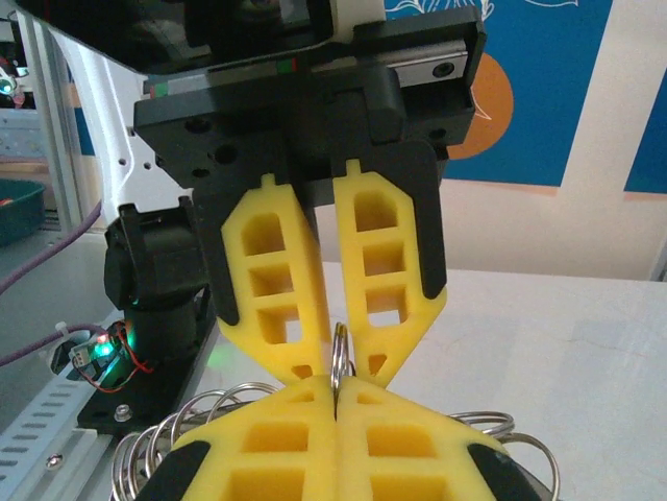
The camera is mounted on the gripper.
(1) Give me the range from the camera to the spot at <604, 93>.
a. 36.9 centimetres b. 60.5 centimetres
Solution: b
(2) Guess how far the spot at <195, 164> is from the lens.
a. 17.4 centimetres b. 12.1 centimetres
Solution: b
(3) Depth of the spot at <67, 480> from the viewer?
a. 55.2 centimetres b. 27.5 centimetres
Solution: b
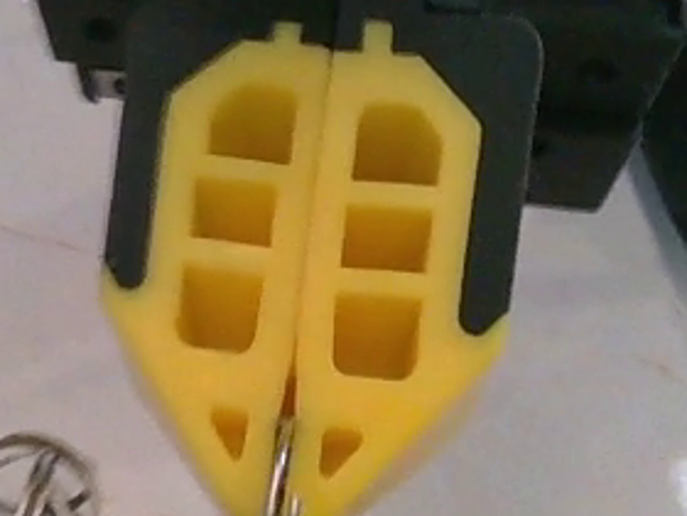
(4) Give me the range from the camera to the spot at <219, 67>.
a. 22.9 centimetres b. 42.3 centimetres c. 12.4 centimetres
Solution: c
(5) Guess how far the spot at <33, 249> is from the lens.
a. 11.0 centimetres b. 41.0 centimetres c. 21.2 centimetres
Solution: b
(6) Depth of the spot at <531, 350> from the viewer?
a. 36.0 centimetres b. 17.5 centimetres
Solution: a
